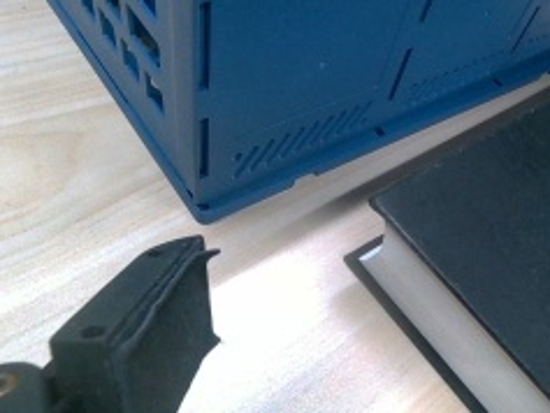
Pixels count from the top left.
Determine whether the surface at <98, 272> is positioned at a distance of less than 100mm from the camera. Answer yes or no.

no

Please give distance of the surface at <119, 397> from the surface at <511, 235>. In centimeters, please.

The surface at <511, 235> lies at a distance from the surface at <119, 397> of about 12.4cm.

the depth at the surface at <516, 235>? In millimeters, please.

In camera coordinates, the surface at <516, 235> has a depth of 148mm.

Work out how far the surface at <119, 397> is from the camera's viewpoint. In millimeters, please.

The surface at <119, 397> sits 67mm from the camera.

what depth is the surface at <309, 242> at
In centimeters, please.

The surface at <309, 242> appears at a camera distance of 18.3cm.

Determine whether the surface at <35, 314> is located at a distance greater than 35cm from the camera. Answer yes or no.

no

